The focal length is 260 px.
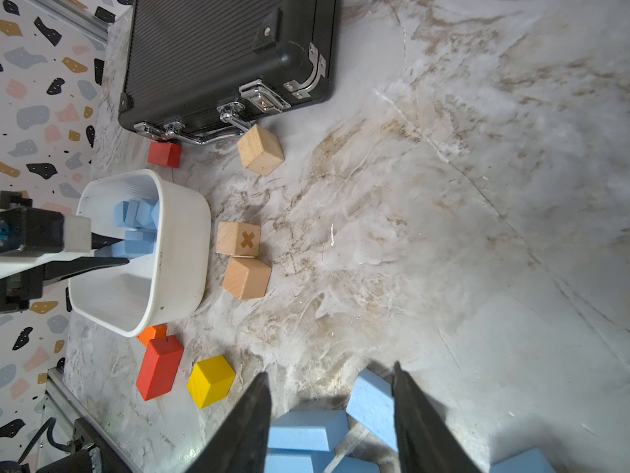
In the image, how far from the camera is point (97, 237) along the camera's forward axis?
1.006 feet

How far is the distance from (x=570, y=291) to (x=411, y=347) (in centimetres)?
9.7

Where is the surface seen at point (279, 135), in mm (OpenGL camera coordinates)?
(-35, 98, -276)

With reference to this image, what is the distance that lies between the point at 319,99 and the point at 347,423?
9.89 inches

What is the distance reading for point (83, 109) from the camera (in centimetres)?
64.6

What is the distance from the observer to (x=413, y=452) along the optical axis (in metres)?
0.075

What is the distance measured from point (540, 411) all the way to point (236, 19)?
0.340 meters

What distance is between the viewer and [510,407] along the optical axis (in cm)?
14.8

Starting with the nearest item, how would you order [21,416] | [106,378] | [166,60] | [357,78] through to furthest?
[357,78] → [166,60] → [106,378] → [21,416]

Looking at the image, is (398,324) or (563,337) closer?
(563,337)

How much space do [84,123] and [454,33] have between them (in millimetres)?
792

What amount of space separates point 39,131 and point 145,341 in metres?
0.538

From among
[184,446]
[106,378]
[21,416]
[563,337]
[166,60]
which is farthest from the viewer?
[21,416]

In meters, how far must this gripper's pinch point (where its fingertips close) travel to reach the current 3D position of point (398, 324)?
0.109

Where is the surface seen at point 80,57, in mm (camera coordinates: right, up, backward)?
(-528, 378, -635)

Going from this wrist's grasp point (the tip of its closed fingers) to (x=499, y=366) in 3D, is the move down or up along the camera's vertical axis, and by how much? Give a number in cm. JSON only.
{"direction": "down", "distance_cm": 2.3}

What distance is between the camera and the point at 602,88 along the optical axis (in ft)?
0.444

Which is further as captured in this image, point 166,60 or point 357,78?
point 166,60

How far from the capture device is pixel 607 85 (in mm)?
134

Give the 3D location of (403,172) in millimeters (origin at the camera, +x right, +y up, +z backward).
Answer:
(68, 45, -197)

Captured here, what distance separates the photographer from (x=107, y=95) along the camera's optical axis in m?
0.574

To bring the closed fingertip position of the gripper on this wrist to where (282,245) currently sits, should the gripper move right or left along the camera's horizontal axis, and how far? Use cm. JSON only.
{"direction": "left", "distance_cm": 3.7}

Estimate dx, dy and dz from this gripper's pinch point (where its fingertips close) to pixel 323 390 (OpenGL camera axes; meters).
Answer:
(0.000, -0.070, -0.126)

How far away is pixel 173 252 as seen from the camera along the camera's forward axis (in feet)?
0.906

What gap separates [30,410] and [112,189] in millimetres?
585

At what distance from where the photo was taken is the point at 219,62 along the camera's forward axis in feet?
0.784
